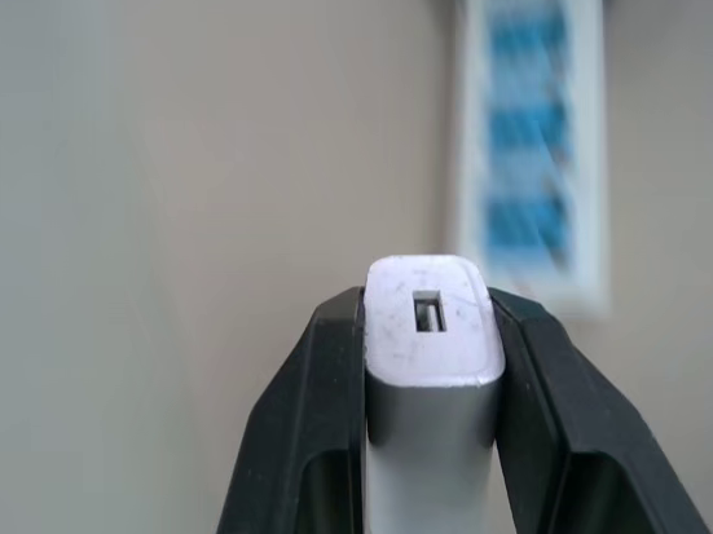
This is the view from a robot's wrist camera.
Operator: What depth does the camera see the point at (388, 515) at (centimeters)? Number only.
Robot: 9.2
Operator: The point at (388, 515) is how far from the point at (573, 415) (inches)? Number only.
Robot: 1.8
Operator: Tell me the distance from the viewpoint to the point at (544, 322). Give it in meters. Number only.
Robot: 0.076
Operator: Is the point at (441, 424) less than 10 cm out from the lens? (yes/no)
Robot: Yes
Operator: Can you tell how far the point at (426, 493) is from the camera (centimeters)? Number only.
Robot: 8.8
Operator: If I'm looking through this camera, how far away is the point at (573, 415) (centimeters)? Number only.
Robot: 6.2
